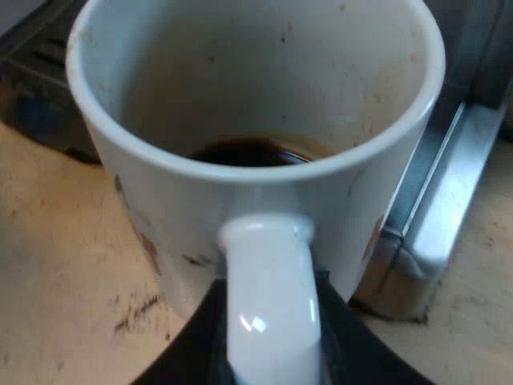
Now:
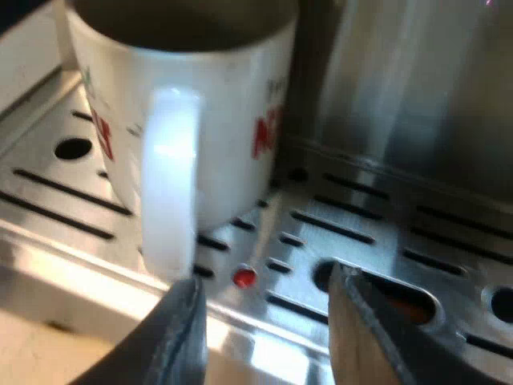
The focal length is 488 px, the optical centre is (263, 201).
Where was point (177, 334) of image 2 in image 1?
on the gripper
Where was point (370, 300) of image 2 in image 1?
on the gripper
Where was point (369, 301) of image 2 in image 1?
on the gripper
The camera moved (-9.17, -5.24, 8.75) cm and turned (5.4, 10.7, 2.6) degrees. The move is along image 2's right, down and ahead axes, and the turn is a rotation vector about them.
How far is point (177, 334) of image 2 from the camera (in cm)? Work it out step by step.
Same point in image 1: it moves with the camera, so can't triangulate
Estimated depth ~ 9.4 cm
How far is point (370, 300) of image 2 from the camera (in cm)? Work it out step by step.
Same point in image 1: it moves with the camera, so can't triangulate
Estimated depth ~ 12.9 cm
